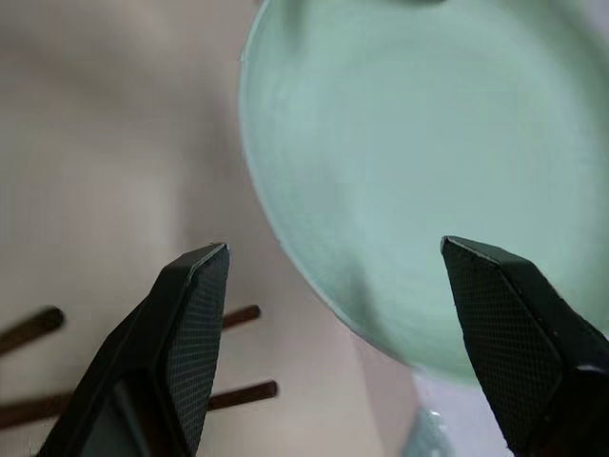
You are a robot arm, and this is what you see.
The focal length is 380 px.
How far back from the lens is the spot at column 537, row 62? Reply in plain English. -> The scene depth at the spot at column 537, row 62 is 18.8 centimetres.
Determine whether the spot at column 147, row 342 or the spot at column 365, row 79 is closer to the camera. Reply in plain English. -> Weighing the spot at column 147, row 342 against the spot at column 365, row 79 for camera distance, the nearer is the spot at column 147, row 342.
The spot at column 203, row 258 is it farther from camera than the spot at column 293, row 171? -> No.
